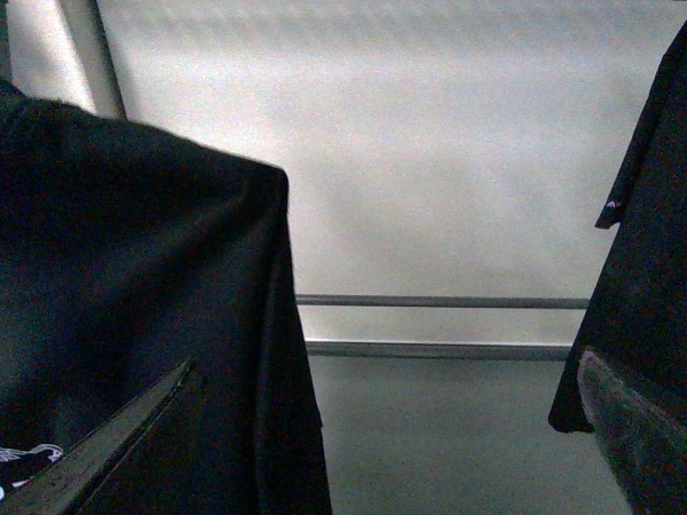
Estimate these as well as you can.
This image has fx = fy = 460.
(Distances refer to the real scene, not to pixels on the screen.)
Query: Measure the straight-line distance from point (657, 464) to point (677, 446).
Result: 7 mm.
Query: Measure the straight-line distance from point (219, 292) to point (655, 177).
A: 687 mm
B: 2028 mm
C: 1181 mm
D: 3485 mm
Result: A
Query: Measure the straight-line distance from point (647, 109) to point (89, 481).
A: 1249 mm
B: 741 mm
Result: B
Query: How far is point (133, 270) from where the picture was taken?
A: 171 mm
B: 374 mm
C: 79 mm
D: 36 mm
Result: A
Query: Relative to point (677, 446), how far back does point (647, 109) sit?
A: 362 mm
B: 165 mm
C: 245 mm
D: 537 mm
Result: D
